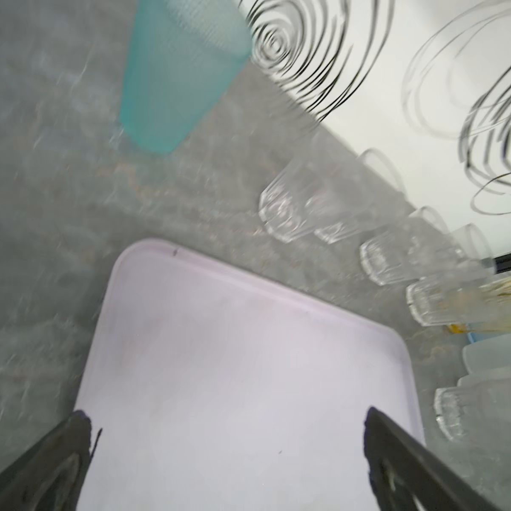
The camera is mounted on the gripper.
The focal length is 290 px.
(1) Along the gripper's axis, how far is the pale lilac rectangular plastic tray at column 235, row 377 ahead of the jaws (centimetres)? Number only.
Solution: 11.2
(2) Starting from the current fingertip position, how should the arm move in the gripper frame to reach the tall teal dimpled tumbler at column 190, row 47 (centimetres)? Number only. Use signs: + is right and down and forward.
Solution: [-2.2, -12.0, 16.2]
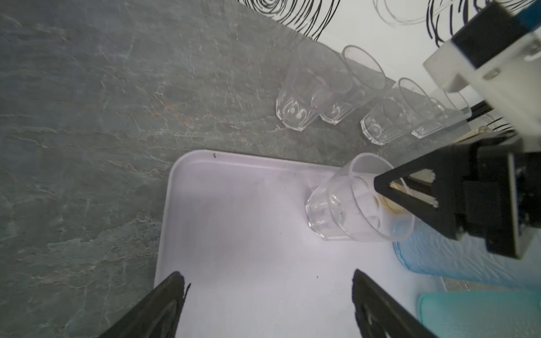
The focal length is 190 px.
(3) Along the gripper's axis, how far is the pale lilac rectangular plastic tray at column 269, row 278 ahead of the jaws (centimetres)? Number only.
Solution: 7.1
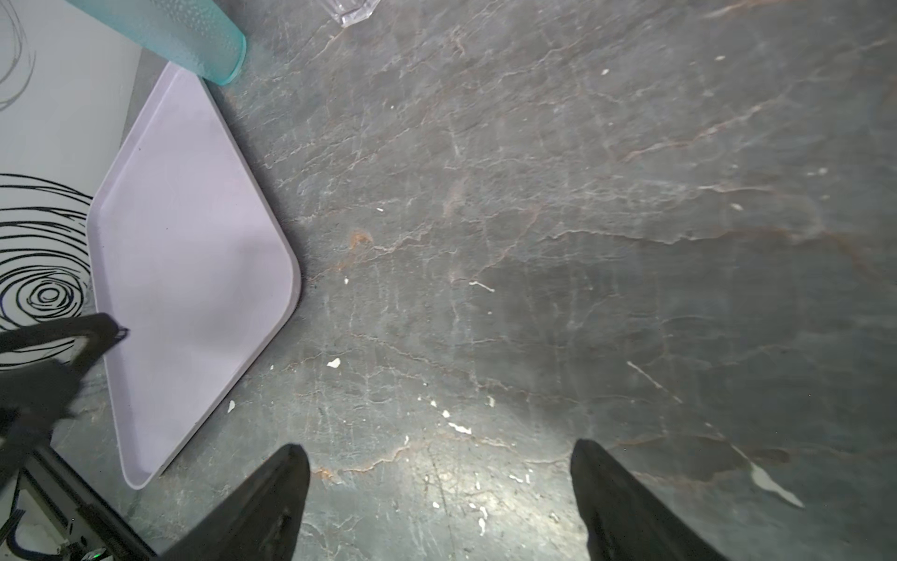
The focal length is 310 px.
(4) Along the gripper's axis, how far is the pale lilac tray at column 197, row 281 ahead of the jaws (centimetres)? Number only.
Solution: 21.2
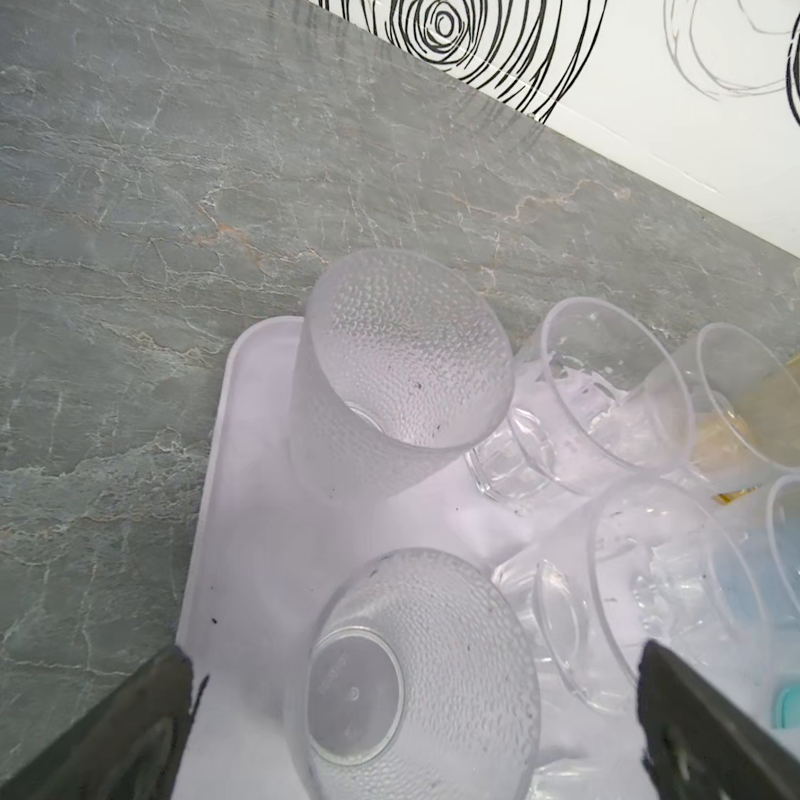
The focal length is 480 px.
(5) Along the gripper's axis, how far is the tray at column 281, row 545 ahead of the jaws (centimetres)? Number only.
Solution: 10.0
